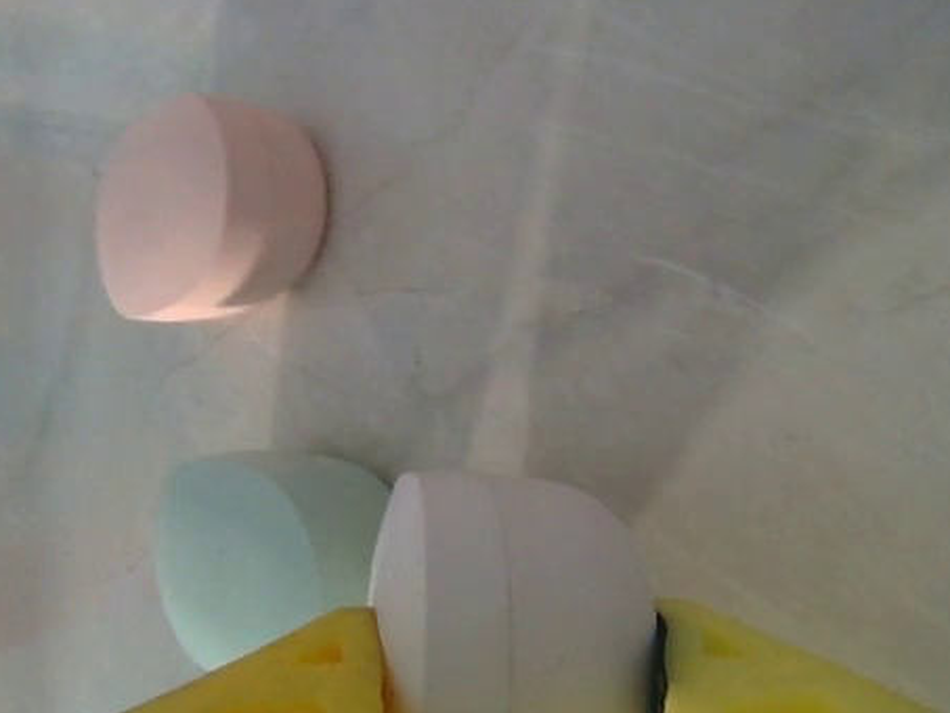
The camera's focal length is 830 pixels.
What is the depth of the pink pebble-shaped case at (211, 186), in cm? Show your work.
Physical span ≈ 4.2 cm
Opposite edges: (211, 99), (211, 317)
Apparent span = 317 − 99 = 218 px
Depth = focal length × physical span ÷ apparent span = 830 × 4.2 ÷ 218 = 16.0 cm
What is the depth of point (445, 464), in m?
0.142
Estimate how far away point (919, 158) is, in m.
0.089
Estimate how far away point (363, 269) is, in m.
0.156
